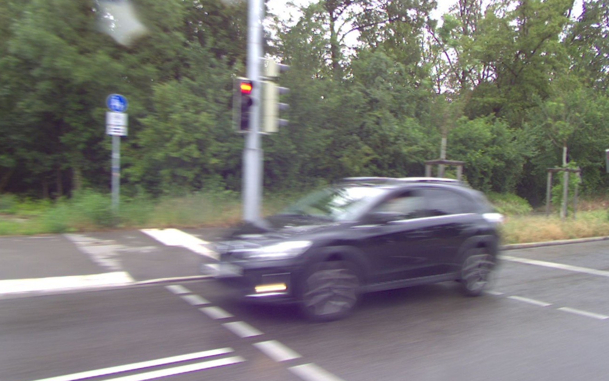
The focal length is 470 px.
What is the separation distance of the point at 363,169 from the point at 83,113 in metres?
10.9

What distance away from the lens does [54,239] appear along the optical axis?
29.6 ft

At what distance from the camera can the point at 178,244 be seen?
31.2ft

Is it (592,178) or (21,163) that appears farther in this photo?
(592,178)

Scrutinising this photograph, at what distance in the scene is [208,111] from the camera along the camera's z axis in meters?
15.6

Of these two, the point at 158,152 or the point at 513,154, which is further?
the point at 513,154

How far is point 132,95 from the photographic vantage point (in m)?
14.8

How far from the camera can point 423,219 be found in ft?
19.8

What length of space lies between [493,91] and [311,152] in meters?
20.0

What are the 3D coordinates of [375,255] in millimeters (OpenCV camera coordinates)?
(835, 745, 5628)

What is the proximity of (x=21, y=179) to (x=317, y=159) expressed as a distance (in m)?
12.8

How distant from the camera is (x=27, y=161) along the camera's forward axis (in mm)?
16427

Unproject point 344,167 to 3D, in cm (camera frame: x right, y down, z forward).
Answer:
(158, -89, 1886)

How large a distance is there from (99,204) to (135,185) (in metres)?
2.79

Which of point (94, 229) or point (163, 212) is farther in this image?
point (163, 212)

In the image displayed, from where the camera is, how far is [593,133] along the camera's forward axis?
30.0 m

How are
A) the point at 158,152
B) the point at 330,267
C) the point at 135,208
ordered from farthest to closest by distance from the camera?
1. the point at 158,152
2. the point at 135,208
3. the point at 330,267

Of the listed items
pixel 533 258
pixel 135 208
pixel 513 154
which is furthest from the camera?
pixel 513 154

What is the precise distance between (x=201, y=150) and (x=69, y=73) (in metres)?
4.50

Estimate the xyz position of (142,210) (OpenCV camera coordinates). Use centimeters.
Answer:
(-421, 49, 1180)

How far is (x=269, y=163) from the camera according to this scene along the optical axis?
15724mm

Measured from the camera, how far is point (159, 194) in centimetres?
1378

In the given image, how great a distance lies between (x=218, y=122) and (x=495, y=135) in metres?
16.7
